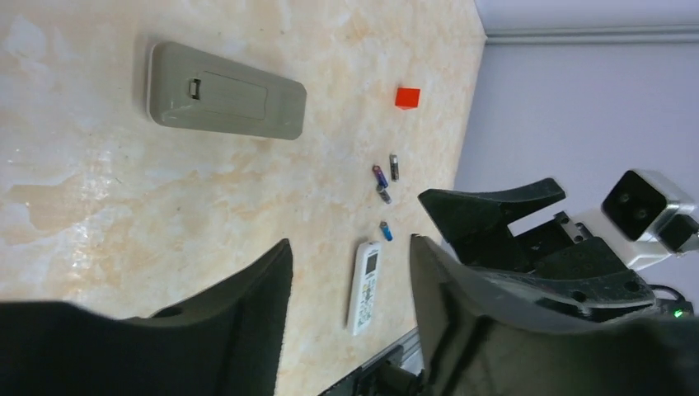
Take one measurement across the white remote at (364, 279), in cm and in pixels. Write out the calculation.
True span: about 13.4 cm
Edge pixels: (358, 333), (370, 241)
Apparent span = sqrt((370 - 358)^2 + (333 - 241)^2) = 93 px
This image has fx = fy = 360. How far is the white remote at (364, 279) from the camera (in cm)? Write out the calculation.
Depth = focal length * true span / apparent span = 360 * 13.4 / 93 = 51.9 cm
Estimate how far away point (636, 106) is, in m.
0.74
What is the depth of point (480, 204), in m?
0.28
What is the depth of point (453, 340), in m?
0.09
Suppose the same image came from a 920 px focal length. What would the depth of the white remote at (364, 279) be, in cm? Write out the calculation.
Depth = focal length * true span / apparent span = 920 * 13.4 / 93 = 132.6 cm
